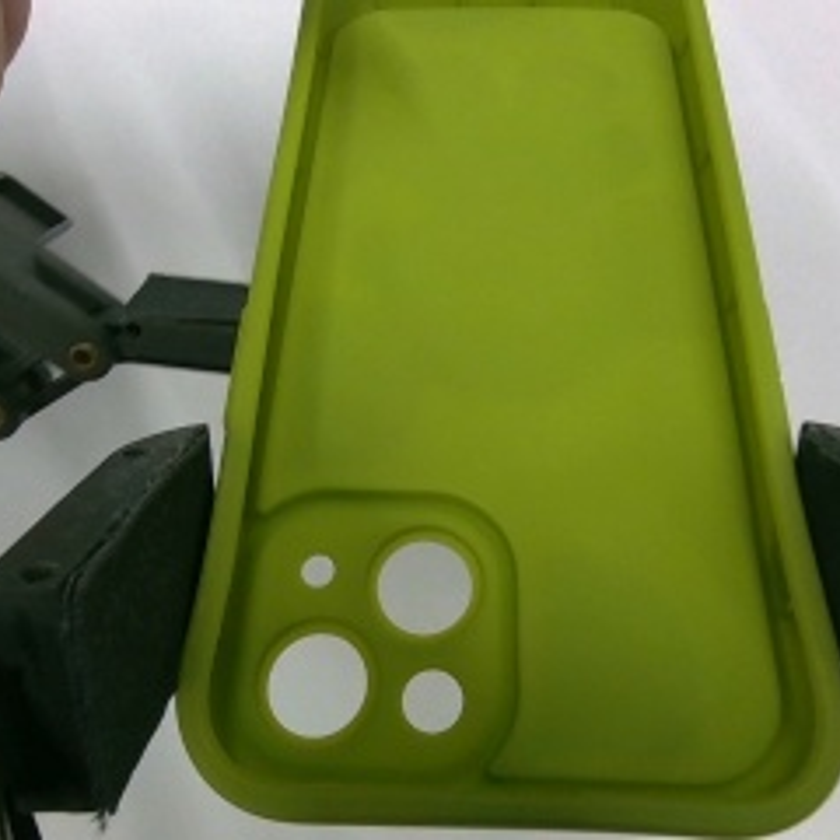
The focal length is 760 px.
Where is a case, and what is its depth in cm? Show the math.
Position in the image: (519, 351)
Edges: (229, 418), (785, 418)
Apparent span = 785 - 229 = 556 px
Actual span ≈ 7.0 cm
Depth = focal length × actual span / apparent span = 760 × 7.0 / 556 = 9.6 cm
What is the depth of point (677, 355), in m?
0.105
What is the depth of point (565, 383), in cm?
10.2
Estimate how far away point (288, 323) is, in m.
0.107
